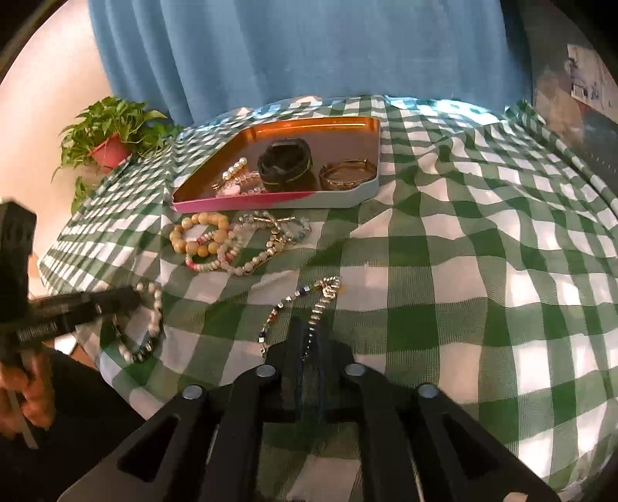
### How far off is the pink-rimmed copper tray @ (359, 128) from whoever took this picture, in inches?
That's 13.5 inches.

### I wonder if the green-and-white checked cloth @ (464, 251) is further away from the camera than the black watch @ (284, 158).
No

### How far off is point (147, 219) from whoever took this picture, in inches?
It's 10.6 inches away.

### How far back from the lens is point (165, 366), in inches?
That's 5.0 inches.

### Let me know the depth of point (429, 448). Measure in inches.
Point (429, 448) sits about 1.7 inches away.

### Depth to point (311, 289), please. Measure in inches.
Roughly 5.9 inches from the viewpoint.

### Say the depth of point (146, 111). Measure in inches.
I'd say 20.2 inches.

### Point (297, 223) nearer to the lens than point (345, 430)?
No

